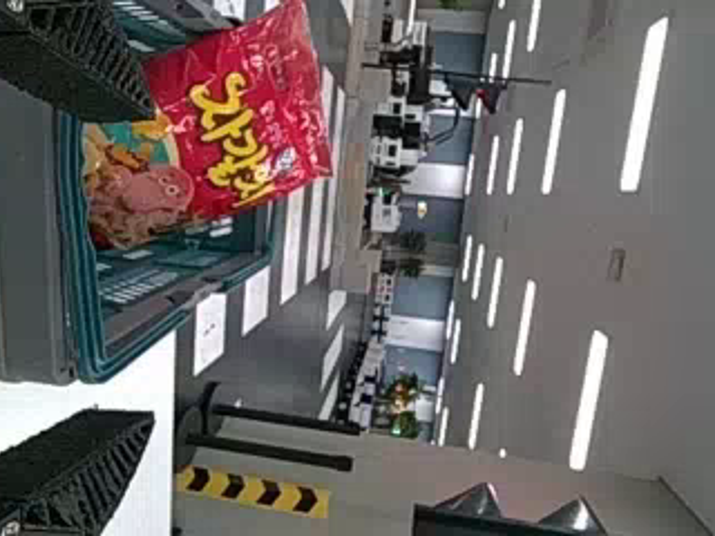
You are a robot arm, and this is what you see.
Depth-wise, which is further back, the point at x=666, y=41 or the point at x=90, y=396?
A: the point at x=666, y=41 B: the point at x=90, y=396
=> A
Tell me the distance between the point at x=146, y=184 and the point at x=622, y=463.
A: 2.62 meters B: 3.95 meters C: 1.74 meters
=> B
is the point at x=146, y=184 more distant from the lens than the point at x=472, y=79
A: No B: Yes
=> A
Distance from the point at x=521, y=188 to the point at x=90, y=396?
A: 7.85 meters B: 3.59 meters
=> A
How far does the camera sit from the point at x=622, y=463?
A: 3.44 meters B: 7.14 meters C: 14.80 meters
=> A
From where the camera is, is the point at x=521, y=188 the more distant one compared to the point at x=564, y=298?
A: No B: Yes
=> B
